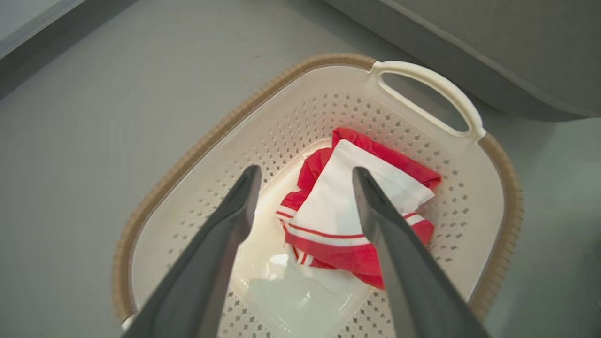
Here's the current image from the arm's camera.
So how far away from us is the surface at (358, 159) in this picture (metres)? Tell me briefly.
I'd estimate 0.256 metres.
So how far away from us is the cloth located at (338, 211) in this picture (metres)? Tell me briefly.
I'd estimate 0.261 metres.
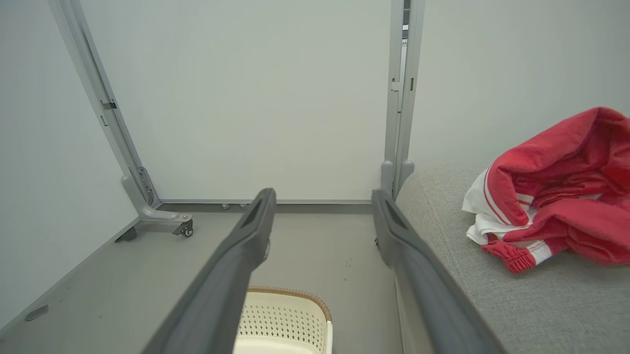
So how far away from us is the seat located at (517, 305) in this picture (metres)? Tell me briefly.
I'd estimate 0.236 metres.
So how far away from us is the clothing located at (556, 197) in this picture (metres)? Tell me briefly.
I'd estimate 0.259 metres.
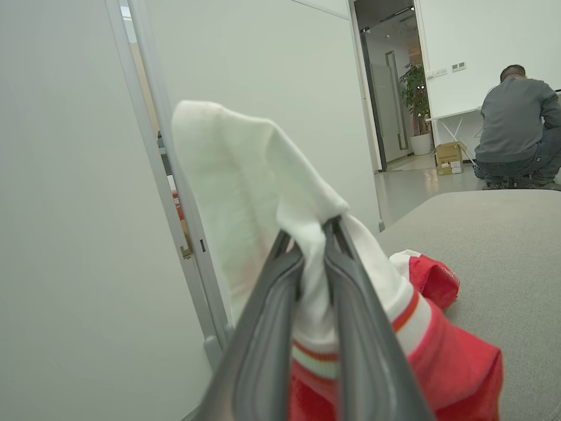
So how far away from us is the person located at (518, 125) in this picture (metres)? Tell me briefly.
I'd estimate 1.575 metres.
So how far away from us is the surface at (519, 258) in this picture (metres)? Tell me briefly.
I'd estimate 0.563 metres.
